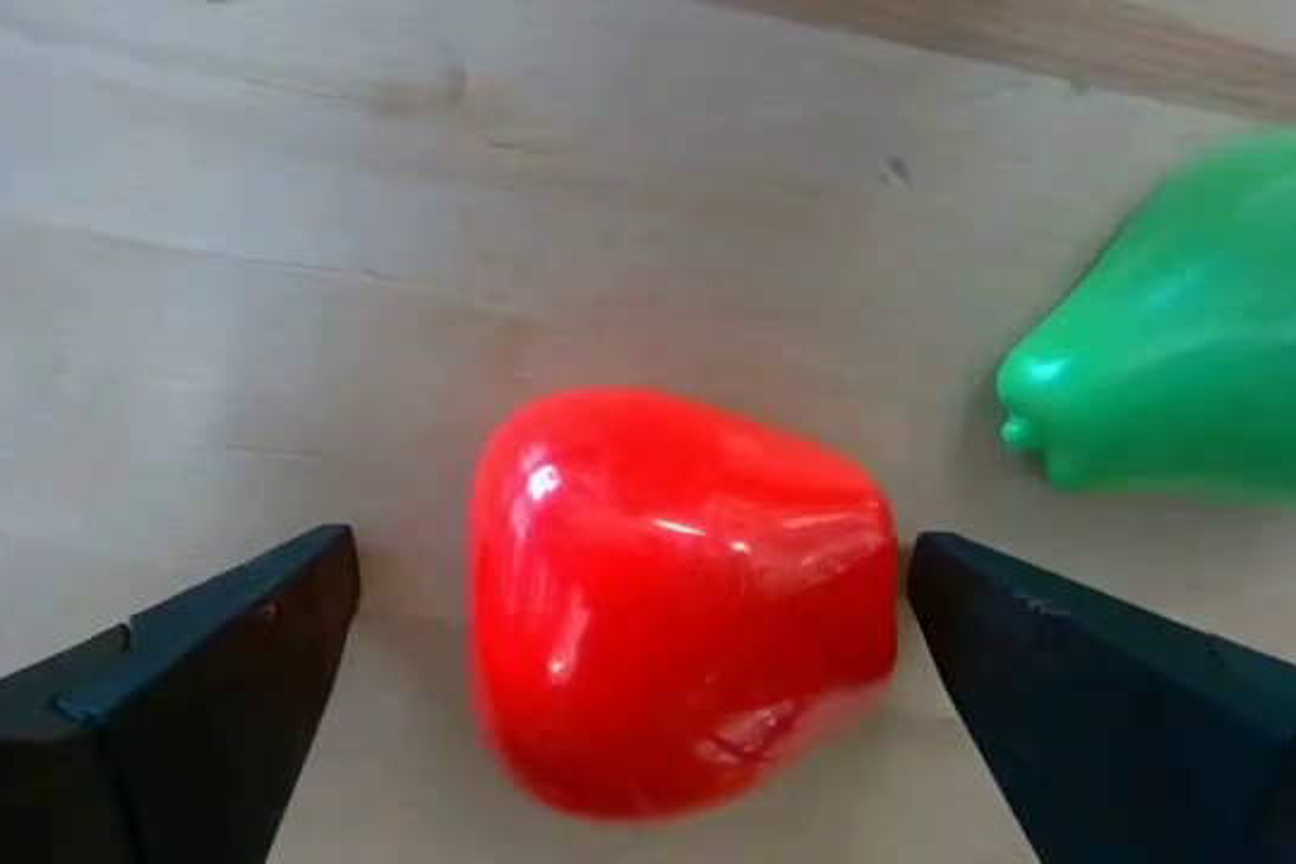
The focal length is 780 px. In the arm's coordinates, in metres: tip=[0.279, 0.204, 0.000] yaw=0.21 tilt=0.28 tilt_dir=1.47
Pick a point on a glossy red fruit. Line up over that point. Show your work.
Glossy red fruit: pixel (685, 598)
Going straight down, the gripper lands at: (628, 574)
Offset right in the image ≈ 0.002 m
Offset up in the image ≈ 0.004 m
Image right, in the arm's axes = (cos(yaw), sin(yaw)) = (cos(0.21), sin(0.21)) = (0.978, 0.208)
Image up, in the arm's axes = (-sin(yaw), cos(yaw)) = (-0.208, 0.978)
Move = offset right × image right + offset up × image up = 0.002 × (0.978, 0.208) + 0.004 × (-0.208, 0.978) = (0.001, 0.004) m
New position = tip + move = (0.279, 0.204) + (0.001, 0.004) = (0.280, 0.208) m
Distance to move = √(0.001² + 0.004²) = 0.004 m
Lined up before the move (within 0.02 m)? 0.004 < 0.02, so yes
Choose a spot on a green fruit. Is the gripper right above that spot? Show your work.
Green fruit: pixel (1201, 325)
Going straight down, the gripper lands at: (628, 574)
Offset right in the image ≈ 0.060 m
Offset up in the image ≈ 0.033 m
Image right, in the arm's axes = (cos(yaw), sin(yaw)) = (cos(0.21), sin(0.21)) = (0.978, 0.208)
Image up, in the arm's axes = (-sin(yaw), cos(yaw)) = (-0.208, 0.978)
Move = offset right × image right + offset up × image up = 0.060 × (0.978, 0.208) + 0.033 × (-0.208, 0.978) = (0.052, 0.045) m
New position = tip + move = (0.279, 0.204) + (0.052, 0.045) = (0.331, 0.249) m
Distance to move = √(0.052² + 0.045²) = 0.069 m
Lined up (within 0.02 m)? 0.069 ≥ 0.02, so no
